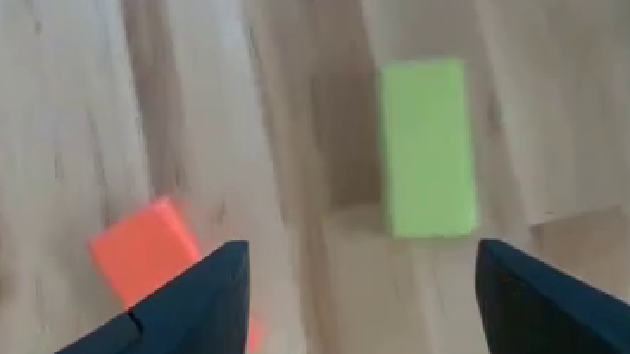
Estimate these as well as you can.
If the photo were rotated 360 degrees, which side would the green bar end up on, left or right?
Right
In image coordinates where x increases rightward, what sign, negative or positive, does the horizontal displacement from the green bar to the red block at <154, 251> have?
Negative
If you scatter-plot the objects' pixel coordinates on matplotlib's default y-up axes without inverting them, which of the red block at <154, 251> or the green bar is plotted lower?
The green bar
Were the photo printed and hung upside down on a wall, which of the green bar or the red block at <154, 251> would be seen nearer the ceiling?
The red block
